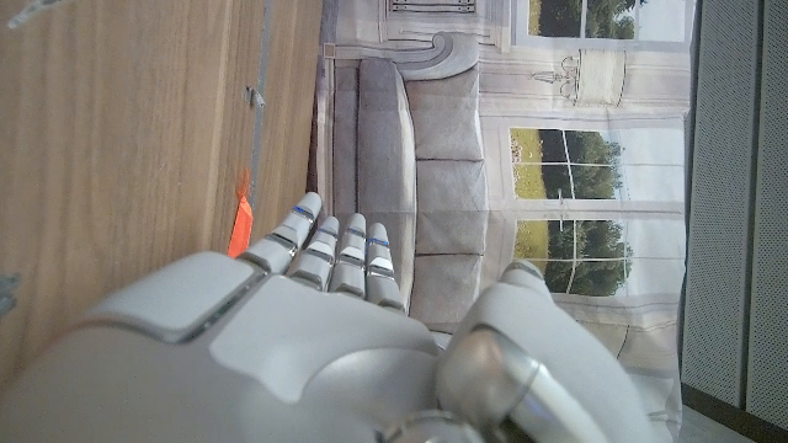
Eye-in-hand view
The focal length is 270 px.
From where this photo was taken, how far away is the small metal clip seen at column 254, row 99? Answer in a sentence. It's about 0.289 m away.
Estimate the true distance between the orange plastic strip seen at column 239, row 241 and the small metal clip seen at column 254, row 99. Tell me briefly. Roughly 0.140 m.
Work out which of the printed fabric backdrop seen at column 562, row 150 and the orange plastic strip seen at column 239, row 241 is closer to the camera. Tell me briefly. Looks like the orange plastic strip.
